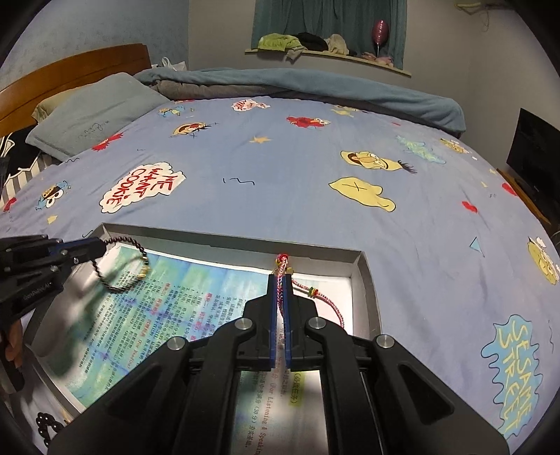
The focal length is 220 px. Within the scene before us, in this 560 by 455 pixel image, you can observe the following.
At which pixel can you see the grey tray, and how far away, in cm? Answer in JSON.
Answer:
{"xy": [368, 280], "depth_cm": 14.4}

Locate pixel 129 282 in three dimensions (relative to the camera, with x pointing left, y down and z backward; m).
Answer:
(0.150, 0.054, -0.177)

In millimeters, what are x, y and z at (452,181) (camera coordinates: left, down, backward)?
(-378, -104, -342)

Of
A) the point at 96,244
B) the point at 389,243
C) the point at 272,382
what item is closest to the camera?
the point at 272,382

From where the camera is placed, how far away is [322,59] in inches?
59.43

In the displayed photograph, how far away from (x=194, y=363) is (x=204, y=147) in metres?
0.440

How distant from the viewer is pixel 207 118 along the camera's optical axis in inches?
23.46

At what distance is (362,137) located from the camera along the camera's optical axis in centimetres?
48.7

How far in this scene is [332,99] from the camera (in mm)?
824

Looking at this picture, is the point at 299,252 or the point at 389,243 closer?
the point at 299,252

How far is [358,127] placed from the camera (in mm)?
559

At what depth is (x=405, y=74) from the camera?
1376 millimetres

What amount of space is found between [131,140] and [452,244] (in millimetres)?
764

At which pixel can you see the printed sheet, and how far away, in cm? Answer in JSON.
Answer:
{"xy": [175, 298], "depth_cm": 16.9}

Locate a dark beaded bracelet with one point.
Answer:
(121, 271)

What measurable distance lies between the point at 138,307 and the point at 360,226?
0.249m

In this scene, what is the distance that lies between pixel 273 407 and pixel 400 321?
121mm

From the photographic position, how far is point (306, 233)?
0.756 feet

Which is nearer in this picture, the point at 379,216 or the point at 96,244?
the point at 96,244

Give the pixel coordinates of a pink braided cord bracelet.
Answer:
(329, 301)

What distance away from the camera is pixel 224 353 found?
2.42 inches

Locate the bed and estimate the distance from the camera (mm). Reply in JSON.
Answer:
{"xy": [280, 175], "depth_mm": 325}
